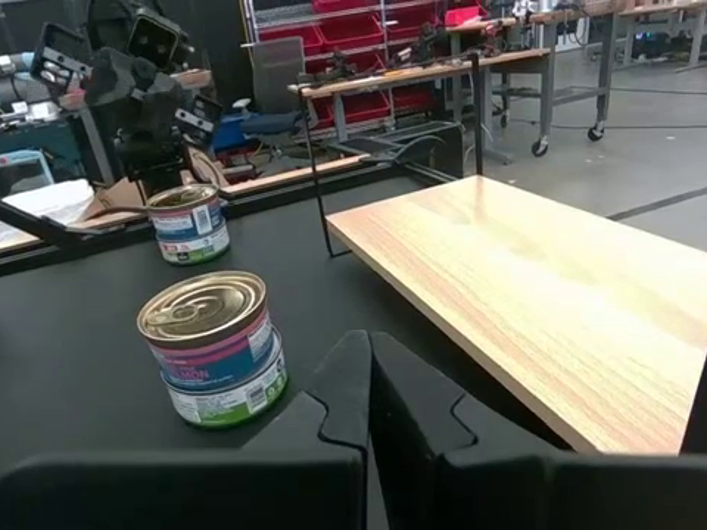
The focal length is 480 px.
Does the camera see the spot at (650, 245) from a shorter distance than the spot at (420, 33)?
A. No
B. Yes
B
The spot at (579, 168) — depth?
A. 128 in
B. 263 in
A
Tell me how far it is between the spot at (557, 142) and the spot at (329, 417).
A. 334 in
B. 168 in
B
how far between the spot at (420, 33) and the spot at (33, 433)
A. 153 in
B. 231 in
A
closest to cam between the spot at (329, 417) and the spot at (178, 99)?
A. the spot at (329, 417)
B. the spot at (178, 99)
A
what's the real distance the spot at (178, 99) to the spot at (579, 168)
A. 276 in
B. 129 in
B
